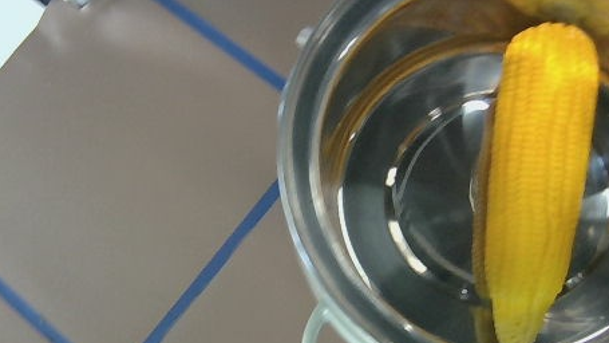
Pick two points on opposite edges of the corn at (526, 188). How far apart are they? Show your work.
Actual size ≈ 4.7 cm
Opposite edges: (487, 183), (581, 196)
Apparent size = √((581 - 487)² + (196 - 183)²) = 95 px
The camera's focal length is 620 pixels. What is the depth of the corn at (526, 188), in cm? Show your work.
Distance = focal length × actual size / apparent size = 620 × 4.7 / 95 = 30.7 cm
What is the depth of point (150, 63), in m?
0.462
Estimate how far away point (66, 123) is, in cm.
46.4
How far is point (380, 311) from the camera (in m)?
0.279
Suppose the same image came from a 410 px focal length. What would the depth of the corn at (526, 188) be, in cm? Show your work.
Distance = focal length × actual size / apparent size = 410 × 4.7 / 95 = 20.3 cm
